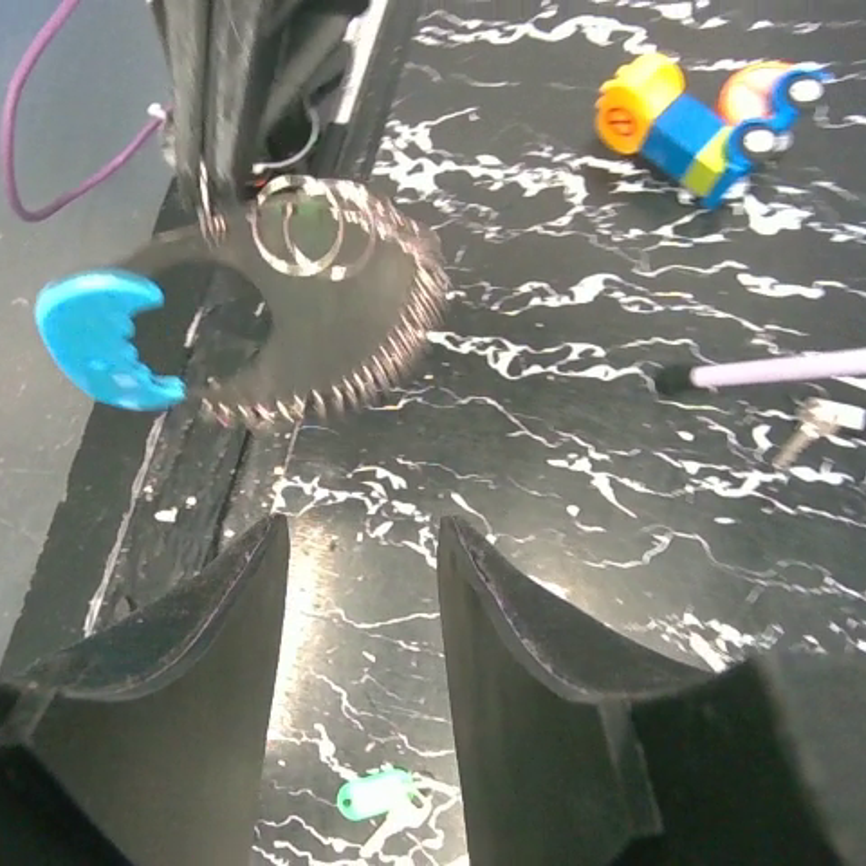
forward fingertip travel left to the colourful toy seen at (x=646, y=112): 39.1cm
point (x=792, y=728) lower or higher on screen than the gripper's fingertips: Lower
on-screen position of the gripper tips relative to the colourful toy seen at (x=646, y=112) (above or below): Below
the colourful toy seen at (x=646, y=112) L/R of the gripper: Right
